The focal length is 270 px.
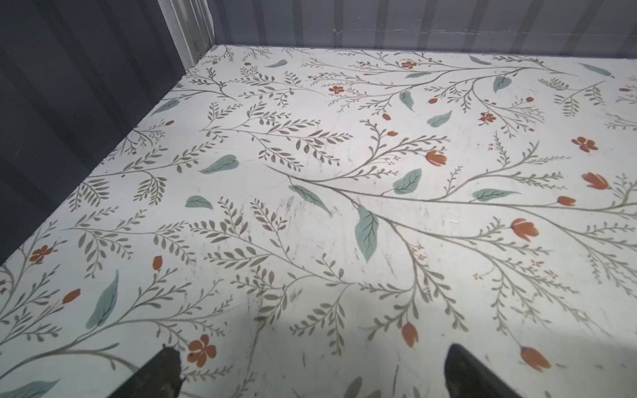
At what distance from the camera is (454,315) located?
142 mm

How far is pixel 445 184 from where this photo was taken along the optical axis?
19.9cm

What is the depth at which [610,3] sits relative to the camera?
307mm

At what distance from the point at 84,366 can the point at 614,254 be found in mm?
298

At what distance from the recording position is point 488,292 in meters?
0.149

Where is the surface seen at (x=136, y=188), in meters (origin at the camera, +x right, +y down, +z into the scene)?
(-0.145, -0.008, 0.210)

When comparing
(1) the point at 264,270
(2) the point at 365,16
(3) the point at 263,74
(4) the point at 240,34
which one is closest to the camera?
(1) the point at 264,270

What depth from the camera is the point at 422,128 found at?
0.787 feet

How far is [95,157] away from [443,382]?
36.1 cm

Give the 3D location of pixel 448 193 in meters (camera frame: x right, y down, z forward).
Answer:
(0.092, -0.003, 0.194)

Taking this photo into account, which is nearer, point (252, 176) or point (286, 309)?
point (286, 309)

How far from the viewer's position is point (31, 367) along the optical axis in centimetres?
13.2

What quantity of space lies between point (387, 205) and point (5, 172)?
0.306 m

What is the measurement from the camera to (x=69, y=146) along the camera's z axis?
0.848ft

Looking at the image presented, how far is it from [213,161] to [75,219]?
0.348 feet

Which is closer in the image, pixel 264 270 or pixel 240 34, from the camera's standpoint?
pixel 264 270

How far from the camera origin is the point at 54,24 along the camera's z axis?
0.238 m

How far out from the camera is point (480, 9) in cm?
33.2

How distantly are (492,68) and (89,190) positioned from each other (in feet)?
1.307

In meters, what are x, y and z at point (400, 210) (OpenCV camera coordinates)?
(0.055, 0.008, 0.186)

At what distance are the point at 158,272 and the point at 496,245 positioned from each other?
0.209 meters

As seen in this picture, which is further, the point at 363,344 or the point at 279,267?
the point at 279,267

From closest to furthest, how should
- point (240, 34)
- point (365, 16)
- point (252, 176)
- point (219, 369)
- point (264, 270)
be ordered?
1. point (219, 369)
2. point (264, 270)
3. point (252, 176)
4. point (365, 16)
5. point (240, 34)
